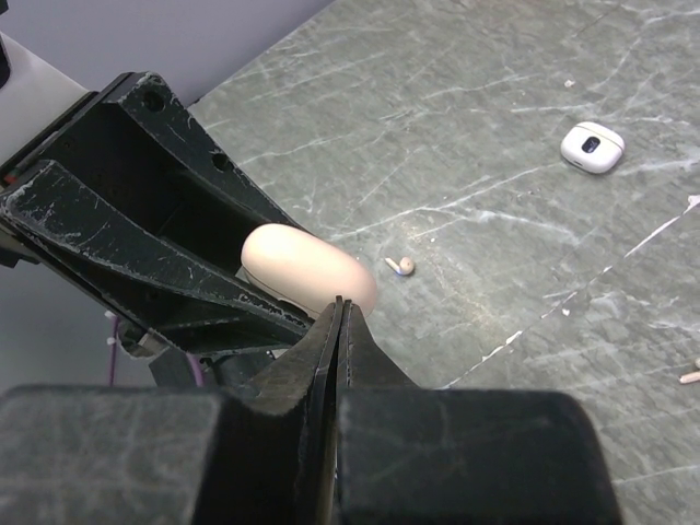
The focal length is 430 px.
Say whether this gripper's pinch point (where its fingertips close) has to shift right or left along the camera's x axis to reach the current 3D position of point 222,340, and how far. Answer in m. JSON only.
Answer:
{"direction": "left", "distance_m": 0.055}

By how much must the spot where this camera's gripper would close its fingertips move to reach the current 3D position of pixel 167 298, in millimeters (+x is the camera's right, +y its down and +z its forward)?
(-75, -2, 33)

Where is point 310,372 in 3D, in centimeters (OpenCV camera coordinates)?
(-1.0, 2.3, 8.8)

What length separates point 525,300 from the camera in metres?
0.403

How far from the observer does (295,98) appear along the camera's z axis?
1.844 feet

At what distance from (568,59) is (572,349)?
325 mm

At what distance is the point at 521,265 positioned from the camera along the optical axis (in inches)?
16.35

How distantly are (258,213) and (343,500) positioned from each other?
0.506 feet

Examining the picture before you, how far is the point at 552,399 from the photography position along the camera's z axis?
3.4cm

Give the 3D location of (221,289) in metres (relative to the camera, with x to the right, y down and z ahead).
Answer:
(-0.050, 0.011, 0.158)

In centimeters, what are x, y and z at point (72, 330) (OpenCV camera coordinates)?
(-34.7, 8.6, 51.8)

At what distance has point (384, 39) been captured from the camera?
1.832 ft

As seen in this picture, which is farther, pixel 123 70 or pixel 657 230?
pixel 123 70

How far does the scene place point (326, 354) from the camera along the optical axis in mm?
98

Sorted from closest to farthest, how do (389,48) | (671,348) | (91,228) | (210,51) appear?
(91,228)
(671,348)
(389,48)
(210,51)

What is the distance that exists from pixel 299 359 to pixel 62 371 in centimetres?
53.4

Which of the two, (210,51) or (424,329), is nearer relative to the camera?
(424,329)

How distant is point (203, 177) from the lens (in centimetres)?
16.8

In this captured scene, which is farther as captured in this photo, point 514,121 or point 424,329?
point 514,121

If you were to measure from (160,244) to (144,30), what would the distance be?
20.05 inches

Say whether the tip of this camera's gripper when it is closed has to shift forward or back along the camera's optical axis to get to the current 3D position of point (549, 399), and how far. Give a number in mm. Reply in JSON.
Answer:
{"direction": "back", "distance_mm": 116}

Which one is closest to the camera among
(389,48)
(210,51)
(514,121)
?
(514,121)

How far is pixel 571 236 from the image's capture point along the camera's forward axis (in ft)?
1.354

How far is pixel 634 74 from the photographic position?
0.453 meters

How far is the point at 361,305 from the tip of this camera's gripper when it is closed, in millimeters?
9

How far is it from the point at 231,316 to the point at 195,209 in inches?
2.10

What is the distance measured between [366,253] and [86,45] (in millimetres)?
420
